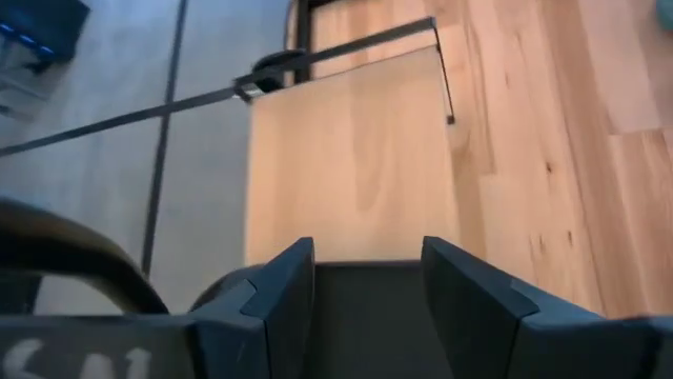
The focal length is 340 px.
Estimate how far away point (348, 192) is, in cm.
28.9
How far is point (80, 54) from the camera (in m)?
2.55
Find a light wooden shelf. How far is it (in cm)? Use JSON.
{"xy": [353, 174], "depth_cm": 29.1}
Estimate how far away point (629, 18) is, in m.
0.37
